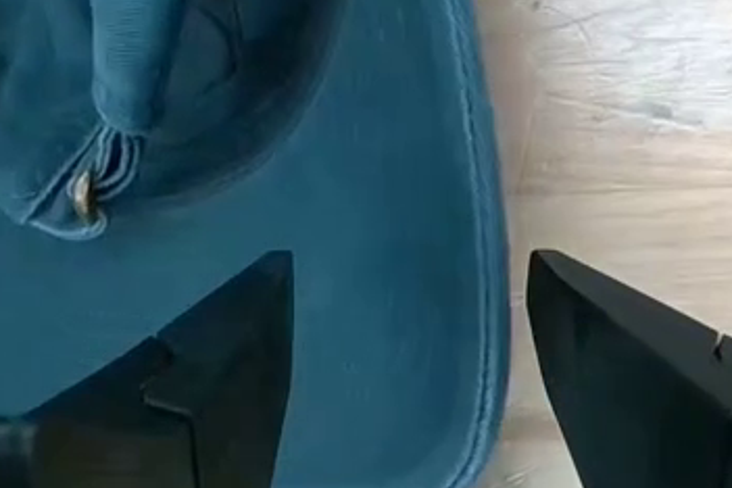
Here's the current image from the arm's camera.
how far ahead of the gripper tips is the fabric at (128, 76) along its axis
0.020 meters
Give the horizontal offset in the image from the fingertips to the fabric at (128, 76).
0.048 meters left
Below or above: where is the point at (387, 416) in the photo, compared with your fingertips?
below
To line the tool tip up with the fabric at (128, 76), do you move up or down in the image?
up
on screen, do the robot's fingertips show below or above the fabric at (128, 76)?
below
